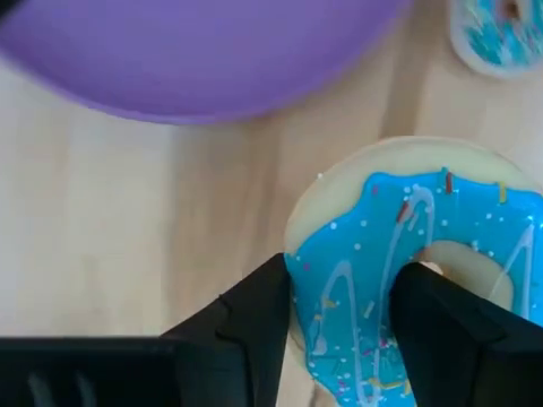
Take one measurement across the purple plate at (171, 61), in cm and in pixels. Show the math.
Physical size: about 12.0 cm
Edge pixels: (14, 61), (354, 61)
Apparent size = 354 - 14 = 340 px
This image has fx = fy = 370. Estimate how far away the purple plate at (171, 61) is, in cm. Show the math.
Depth = focal length * physical size / apparent size = 370 * 12.0 / 340 = 13.1 cm
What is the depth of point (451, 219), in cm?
8.3
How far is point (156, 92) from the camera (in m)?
0.138
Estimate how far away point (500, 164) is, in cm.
8.5
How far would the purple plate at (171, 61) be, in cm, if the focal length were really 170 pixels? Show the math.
Depth = focal length * physical size / apparent size = 170 * 12.0 / 340 = 6.0 cm
